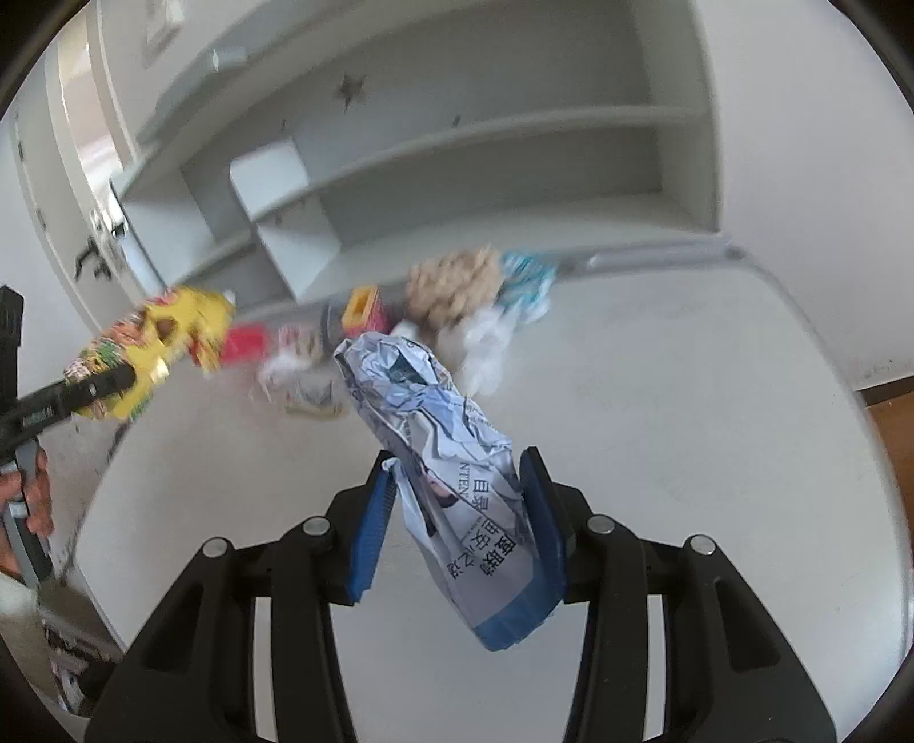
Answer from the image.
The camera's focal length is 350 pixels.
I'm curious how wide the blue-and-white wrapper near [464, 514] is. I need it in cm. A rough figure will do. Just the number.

4

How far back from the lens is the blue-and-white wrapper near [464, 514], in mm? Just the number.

96

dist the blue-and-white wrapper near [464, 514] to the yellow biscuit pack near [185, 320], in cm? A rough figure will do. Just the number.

24

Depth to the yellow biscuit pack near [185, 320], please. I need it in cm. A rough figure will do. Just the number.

20

